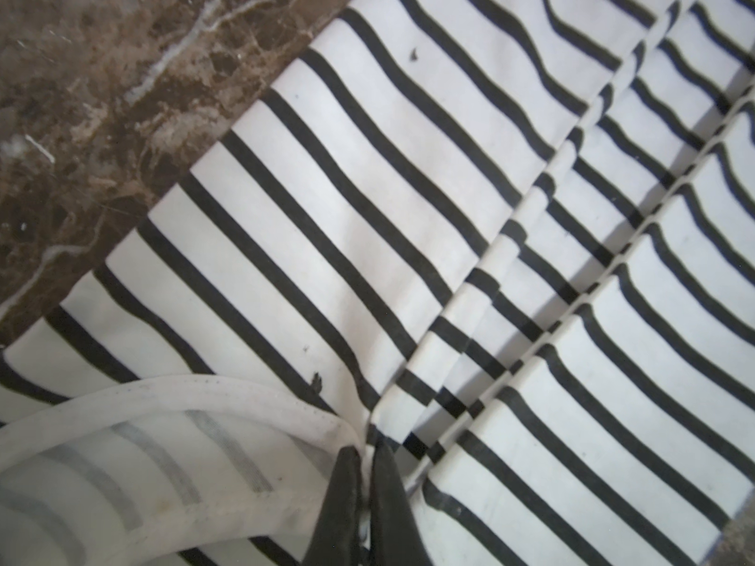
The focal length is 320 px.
forward reach from the fingertips to the striped cloth seen at (492,240) = 3.4 centimeters.
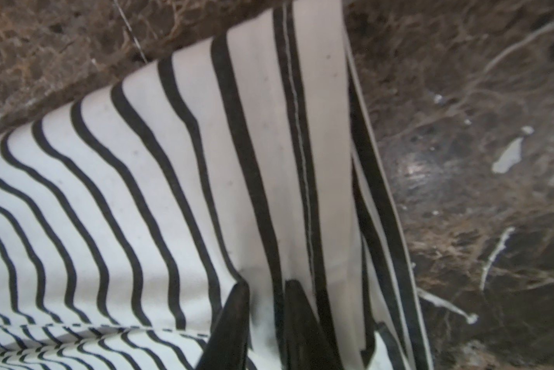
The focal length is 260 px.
forward reach from the fingertips to the striped cloth seen at (79,238) = 1.9 centimeters.
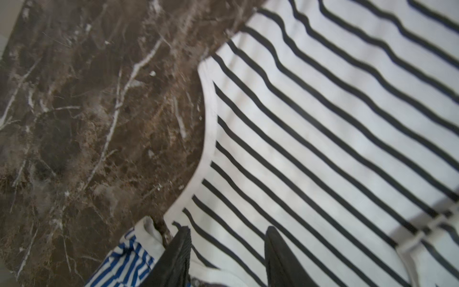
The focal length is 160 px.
forward reach from the fingertips to the cloth seen at (330,157) = 5.8 centimeters.
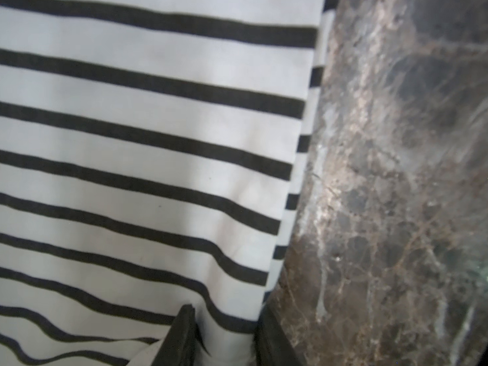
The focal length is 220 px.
forward reach from the fingertips to the striped cloth seen at (110,128) = 1.9 centimeters.
